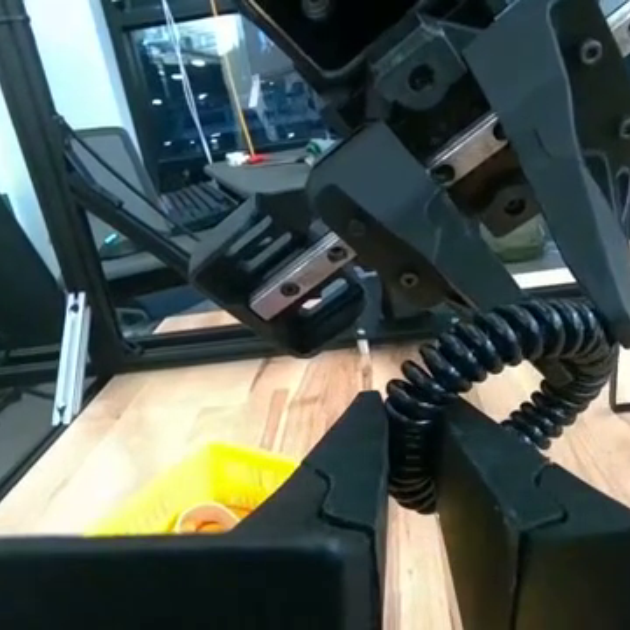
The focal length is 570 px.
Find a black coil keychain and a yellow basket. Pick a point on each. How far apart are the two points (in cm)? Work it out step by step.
Black coil keychain: at (538, 331), depth ≈ 9.1 cm
Yellow basket: at (231, 475), depth ≈ 40.0 cm
Offset across the image ≈ 16.2 cm
Depth offset = 40.0 - 9.1 = 30.9 cm
Total distance = √(offset across the image² + depth offset²) = √(16.2² + 30.9²) = 34.9 cm
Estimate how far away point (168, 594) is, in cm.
3.6
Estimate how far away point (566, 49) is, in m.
0.13
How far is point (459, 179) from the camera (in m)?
0.17
